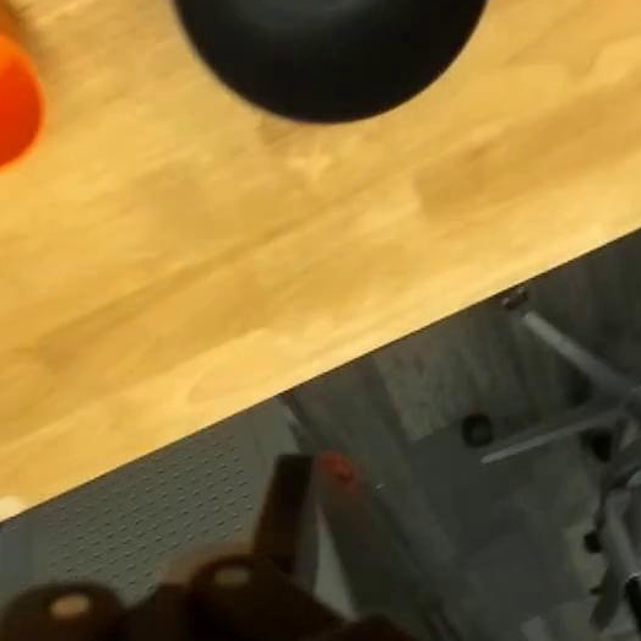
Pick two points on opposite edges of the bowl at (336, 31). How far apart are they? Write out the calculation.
Physical size ≈ 15.3 cm
Edge pixels: (186, 34), (471, 34)
Apparent size = 471 − 186 = 285 px
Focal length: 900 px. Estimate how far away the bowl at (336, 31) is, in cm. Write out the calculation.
Depth = focal length × physical size ÷ apparent size = 900 × 15.3 ÷ 285 = 48.3 cm
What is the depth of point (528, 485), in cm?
214.6
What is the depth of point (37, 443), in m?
0.678
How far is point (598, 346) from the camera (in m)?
1.922
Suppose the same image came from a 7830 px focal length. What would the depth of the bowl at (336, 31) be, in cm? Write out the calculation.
Depth = focal length × physical size ÷ apparent size = 7830 × 15.3 ÷ 285 = 420.3 cm
